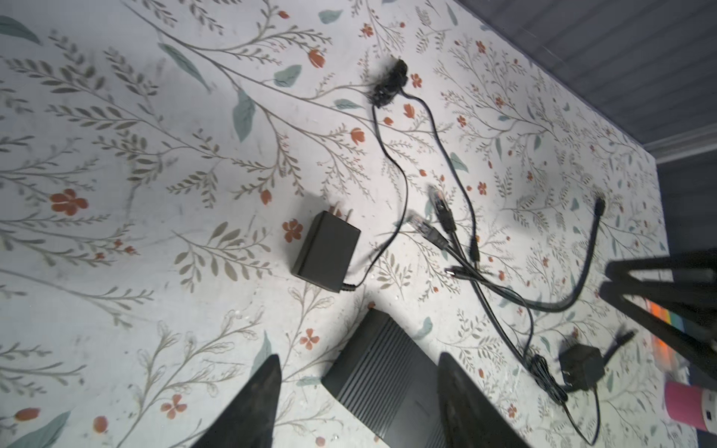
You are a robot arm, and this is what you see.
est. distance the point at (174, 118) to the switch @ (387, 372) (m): 0.229
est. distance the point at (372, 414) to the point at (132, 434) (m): 0.144
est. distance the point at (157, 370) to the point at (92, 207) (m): 0.099
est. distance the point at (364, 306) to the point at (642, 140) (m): 0.844
